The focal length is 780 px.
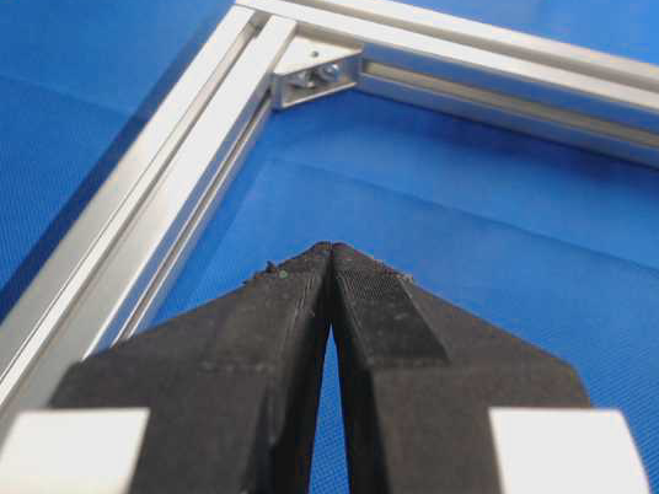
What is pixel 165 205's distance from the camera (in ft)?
0.964

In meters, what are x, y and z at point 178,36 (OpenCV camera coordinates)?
(-0.080, -0.112, 0.414)

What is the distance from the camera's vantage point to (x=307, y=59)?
371 millimetres

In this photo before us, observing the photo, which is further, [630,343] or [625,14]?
[625,14]

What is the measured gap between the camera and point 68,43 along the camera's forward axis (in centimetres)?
40.4

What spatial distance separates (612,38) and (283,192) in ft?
0.718

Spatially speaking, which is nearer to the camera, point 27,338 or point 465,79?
point 27,338

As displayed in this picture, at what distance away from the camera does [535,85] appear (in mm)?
356

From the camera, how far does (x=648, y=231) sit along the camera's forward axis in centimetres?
33.0

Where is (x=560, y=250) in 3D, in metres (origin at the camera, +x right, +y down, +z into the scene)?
(0.096, 0.001, 0.325)

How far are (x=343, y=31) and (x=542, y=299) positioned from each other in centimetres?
15.9

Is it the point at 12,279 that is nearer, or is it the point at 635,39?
the point at 12,279

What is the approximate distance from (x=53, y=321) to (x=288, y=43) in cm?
18.5

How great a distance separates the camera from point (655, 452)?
25.9 cm

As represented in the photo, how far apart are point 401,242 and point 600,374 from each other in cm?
9.2

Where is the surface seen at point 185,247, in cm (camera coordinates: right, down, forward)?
(-5.6, 0.0, 30.5)

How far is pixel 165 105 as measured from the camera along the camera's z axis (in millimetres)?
332

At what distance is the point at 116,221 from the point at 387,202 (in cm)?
11.6

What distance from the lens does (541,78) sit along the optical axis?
354 millimetres

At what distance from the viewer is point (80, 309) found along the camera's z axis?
0.265 metres

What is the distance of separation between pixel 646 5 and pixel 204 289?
32.3 centimetres
